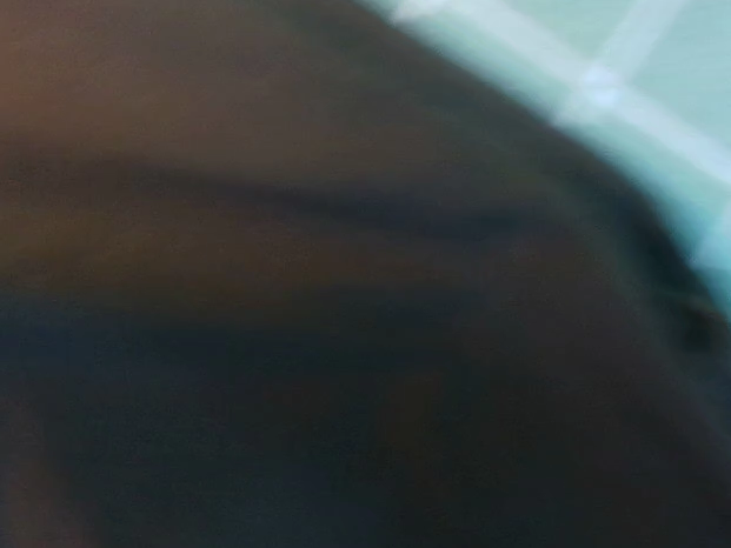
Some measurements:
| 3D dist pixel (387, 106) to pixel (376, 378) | 0.06 m |
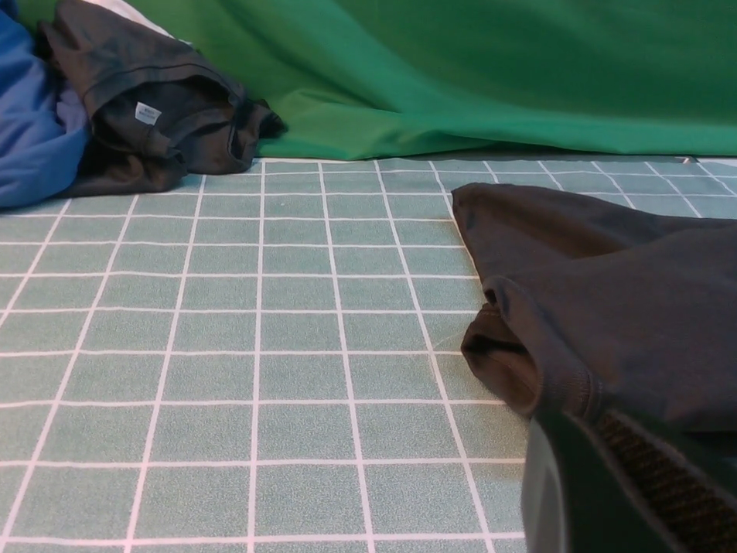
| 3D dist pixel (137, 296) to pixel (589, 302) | 0.26 m |
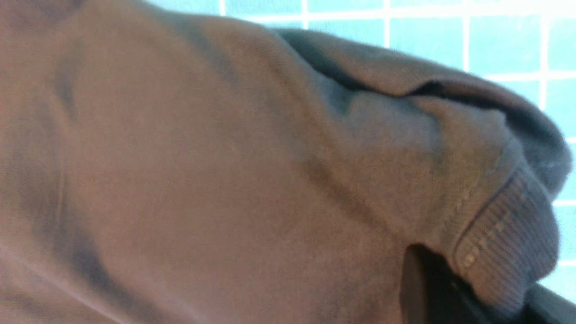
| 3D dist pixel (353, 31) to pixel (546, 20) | 0.11 m |
